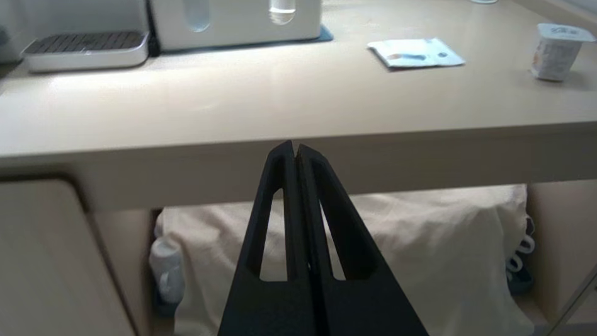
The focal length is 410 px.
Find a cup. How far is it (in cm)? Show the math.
Position in the image: (556, 51)
Opposite edges: (559, 82), (568, 25)
Size in pixels = sqrt((568 - 559)**2 + (82 - 25)**2) = 58 px
Actual size ~ 7.7 cm
Distance from the camera = focal length * actual size / size in pixels = 410 * 7.7 / 58 = 54.4 cm
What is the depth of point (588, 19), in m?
0.71
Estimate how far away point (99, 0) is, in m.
0.68
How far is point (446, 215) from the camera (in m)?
0.79
